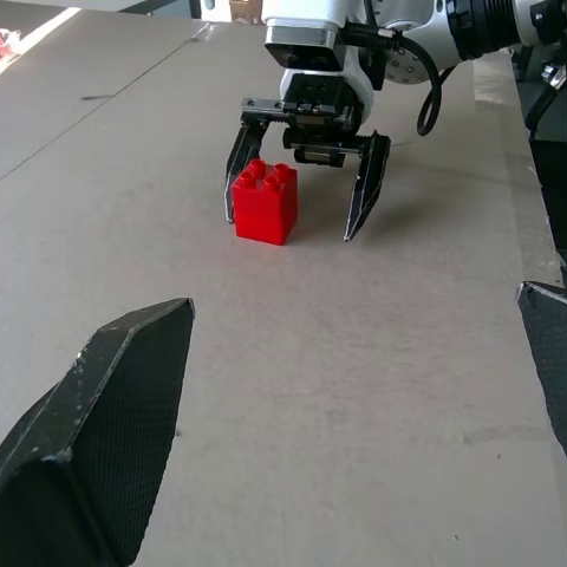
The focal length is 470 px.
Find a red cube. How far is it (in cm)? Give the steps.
Location: (266, 204)
Edge pixels: (264, 162), (264, 242)
Span in pixels = 242 - 162 = 80 px
Real span ≈ 4.8 cm
Depth = focal length * real span / span in pixels = 470 * 4.8 / 80 = 28.2 cm
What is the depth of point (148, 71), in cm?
50.1
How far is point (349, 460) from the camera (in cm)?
18.6
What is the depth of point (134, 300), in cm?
25.0
